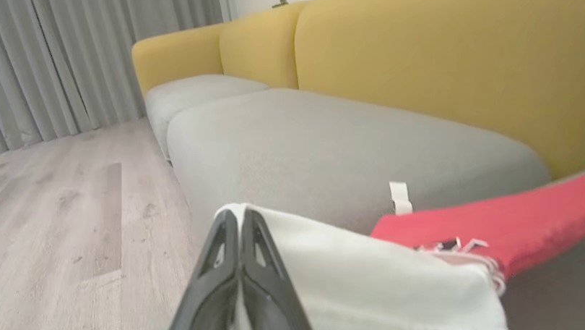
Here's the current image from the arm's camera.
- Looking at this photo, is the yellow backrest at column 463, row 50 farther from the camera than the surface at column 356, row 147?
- yes
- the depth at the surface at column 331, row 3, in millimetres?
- approximately 1289 millimetres
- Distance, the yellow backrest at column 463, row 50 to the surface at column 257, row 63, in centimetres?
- approximately 125.2 centimetres
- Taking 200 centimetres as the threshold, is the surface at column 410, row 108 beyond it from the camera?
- no
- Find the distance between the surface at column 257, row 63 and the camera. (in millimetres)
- approximately 1912 millimetres
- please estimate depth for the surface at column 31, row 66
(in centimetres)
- approximately 273.7 centimetres
